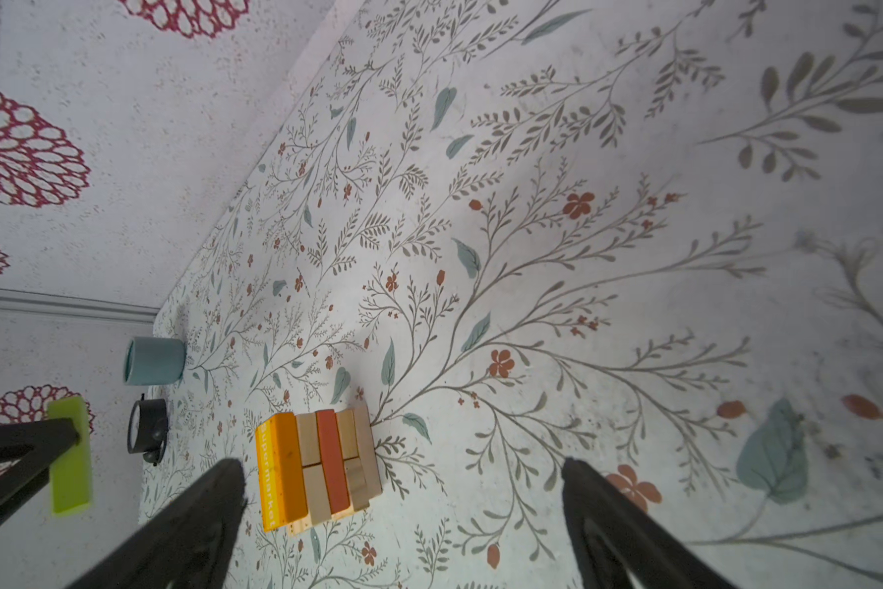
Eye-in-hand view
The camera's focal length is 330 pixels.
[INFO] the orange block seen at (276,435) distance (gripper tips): 14 centimeters.
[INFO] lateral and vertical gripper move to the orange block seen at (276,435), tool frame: 8 centimeters to the left / 8 centimeters down.
